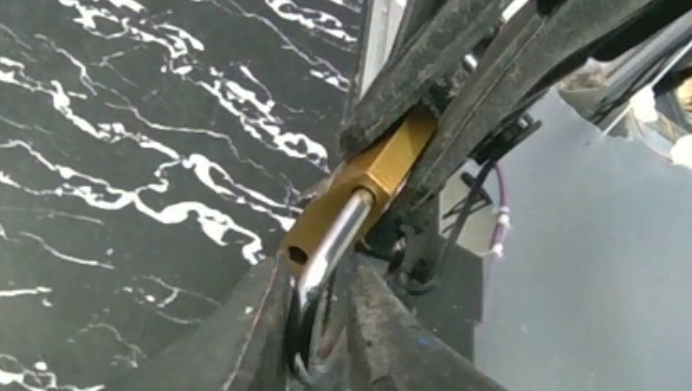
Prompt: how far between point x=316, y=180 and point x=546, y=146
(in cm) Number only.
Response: 31.3

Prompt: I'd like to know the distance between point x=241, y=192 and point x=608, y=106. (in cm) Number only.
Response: 51.3

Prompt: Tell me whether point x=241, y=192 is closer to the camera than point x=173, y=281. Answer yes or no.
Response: no

